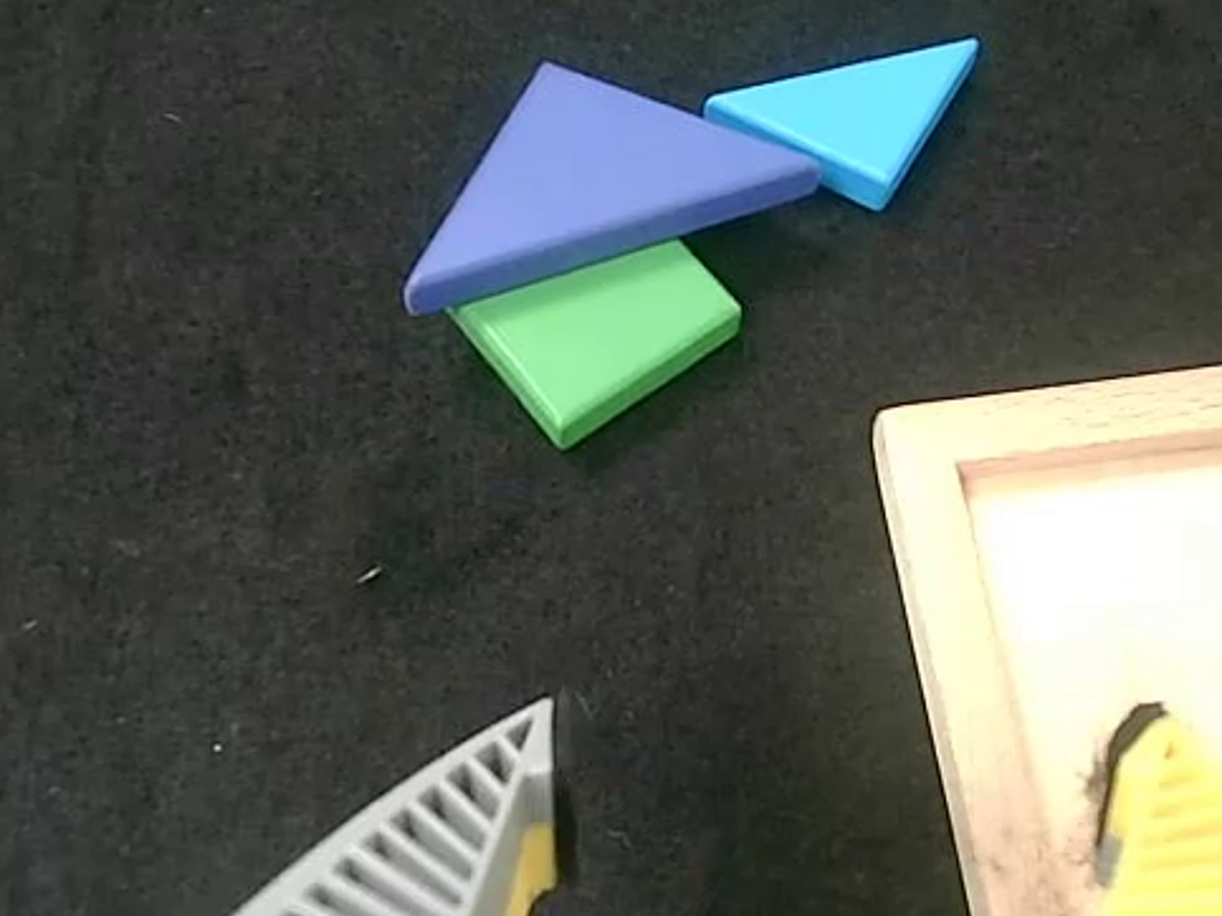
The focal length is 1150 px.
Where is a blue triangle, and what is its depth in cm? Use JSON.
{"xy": [856, 110], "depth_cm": 18.5}
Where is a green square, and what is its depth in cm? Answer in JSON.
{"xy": [605, 337], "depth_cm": 17.3}
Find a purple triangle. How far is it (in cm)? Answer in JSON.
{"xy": [590, 178], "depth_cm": 17.3}
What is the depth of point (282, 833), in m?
0.159
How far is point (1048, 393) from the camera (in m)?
0.173
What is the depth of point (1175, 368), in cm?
17.9
